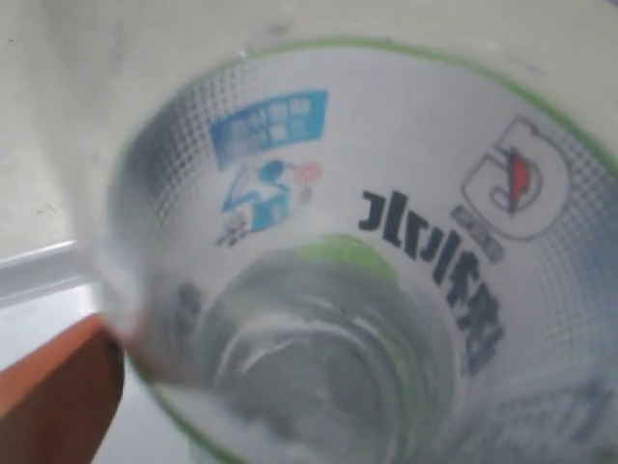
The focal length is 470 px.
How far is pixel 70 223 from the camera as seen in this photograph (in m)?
0.23

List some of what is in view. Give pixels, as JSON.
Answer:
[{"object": "bottle", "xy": [367, 242]}]

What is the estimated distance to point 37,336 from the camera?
0.19 m
